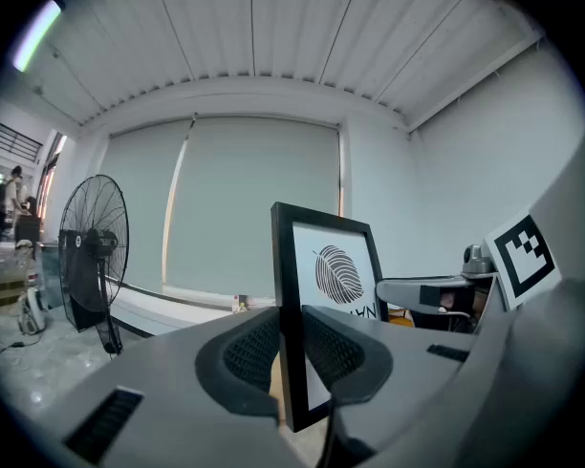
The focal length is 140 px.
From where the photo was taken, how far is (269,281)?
1.52 metres

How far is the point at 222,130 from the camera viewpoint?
4.935ft

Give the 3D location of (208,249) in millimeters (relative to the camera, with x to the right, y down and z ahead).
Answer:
(-908, 170, 1436)

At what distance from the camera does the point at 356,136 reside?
151.8cm

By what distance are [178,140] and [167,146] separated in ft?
0.55

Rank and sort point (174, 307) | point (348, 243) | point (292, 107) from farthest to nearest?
1. point (292, 107)
2. point (174, 307)
3. point (348, 243)

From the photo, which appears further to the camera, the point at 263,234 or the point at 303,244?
the point at 263,234

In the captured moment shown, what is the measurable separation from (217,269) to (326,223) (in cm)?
159.7

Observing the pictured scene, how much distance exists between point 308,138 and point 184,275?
2.23 meters

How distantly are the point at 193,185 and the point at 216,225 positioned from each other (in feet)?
1.86

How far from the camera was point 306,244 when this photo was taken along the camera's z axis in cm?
13.2

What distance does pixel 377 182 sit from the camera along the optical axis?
1.50 m

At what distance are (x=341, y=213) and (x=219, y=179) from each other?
4.784 feet

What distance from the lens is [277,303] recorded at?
0.11 meters

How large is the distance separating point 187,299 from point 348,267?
1.94m

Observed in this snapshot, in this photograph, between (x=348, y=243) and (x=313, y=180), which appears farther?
(x=313, y=180)

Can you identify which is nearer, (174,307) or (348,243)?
(348,243)

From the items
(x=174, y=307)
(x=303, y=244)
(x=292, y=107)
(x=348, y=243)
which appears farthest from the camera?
(x=292, y=107)

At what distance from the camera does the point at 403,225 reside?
59.75 inches

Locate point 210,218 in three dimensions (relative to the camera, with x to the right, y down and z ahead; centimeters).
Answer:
(-89.2, -17.5, 145.2)

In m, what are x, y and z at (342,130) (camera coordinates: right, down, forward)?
(0.669, -1.387, 1.640)

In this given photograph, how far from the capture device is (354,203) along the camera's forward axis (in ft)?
4.72

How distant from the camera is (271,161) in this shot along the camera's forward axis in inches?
62.17
